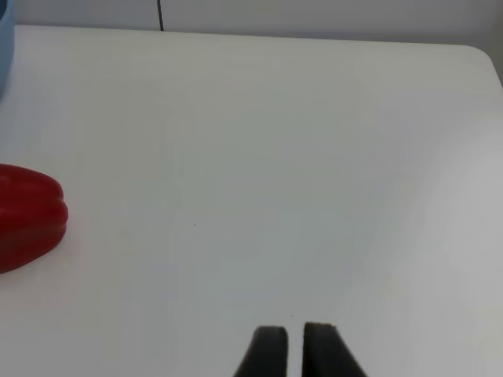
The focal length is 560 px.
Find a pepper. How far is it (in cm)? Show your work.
Position in the image: (23, 208)
Endpoints: (24, 168), (24, 264)
Span in the image = 264 - 168 = 96 px
Actual span ≈ 7.0 cm
Distance from the camera = focal length × actual span / span in the image = 560 × 7.0 / 96 = 40.8 cm
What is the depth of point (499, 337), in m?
0.393
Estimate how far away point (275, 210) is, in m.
0.469
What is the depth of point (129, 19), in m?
0.644
